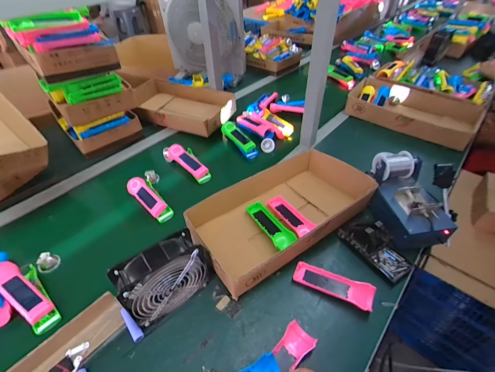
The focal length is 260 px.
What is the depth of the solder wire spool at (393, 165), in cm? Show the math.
Opposite edges: (371, 166), (416, 163)
Actual span ≈ 11.2 cm
Span in the image = √((416 - 371)² + (166 - 163)²) = 45 px
Depth = focal length · actual span / span in the image = 260 · 11.2 / 45 = 64.7 cm
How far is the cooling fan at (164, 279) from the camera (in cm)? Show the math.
Opposite edges: (120, 304), (203, 248)
Actual span ≈ 18.4 cm
Span in the image = √((203 - 120)² + (304 - 248)²) = 100 px
Depth = focal length · actual span / span in the image = 260 · 18.4 / 100 = 47.8 cm
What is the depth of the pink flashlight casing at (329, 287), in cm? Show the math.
Opposite edges: (295, 267), (373, 300)
Actual span ≈ 17.2 cm
Span in the image = √((373 - 295)² + (300 - 267)²) = 85 px
Depth = focal length · actual span / span in the image = 260 · 17.2 / 85 = 52.6 cm
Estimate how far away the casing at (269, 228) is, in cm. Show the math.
Opposite edges: (254, 203), (289, 246)
Actual span ≈ 13.5 cm
Span in the image = √((289 - 254)² + (246 - 203)²) = 55 px
Depth = focal length · actual span / span in the image = 260 · 13.5 / 55 = 63.8 cm
